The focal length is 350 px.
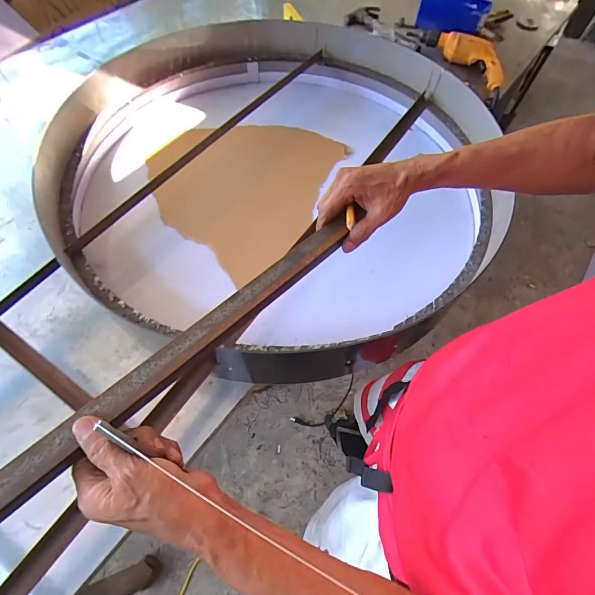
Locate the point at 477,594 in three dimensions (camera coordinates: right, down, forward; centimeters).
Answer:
(13.9, 22.9, 27.3)

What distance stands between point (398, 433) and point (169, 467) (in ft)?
0.829

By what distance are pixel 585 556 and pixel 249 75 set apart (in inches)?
44.94

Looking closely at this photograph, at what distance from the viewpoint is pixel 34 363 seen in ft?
1.732

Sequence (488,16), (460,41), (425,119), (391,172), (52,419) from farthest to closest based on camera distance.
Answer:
(488,16), (460,41), (425,119), (52,419), (391,172)

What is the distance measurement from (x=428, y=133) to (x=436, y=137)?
0.025 meters

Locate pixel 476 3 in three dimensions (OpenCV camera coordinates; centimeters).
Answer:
(58.1, -95.4, 114.6)

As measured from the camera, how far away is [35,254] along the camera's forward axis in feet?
2.373

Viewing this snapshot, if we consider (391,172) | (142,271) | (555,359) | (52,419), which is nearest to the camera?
(555,359)

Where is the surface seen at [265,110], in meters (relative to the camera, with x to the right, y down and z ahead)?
(-0.086, -0.494, 0.934)

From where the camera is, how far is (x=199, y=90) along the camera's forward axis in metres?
0.966

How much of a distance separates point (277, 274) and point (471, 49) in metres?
1.169

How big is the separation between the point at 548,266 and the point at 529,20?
1059 millimetres

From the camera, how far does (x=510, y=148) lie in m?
0.395

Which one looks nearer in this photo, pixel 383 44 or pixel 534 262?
pixel 383 44

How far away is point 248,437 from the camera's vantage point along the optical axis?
1.276 metres

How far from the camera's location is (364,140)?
3.552 feet

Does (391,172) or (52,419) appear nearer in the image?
(391,172)

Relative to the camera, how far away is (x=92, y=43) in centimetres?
109.1

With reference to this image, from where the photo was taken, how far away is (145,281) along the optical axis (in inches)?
28.39

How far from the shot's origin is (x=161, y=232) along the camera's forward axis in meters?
0.738

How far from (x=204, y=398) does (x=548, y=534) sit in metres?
0.507

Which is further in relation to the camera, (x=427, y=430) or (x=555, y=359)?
(x=427, y=430)
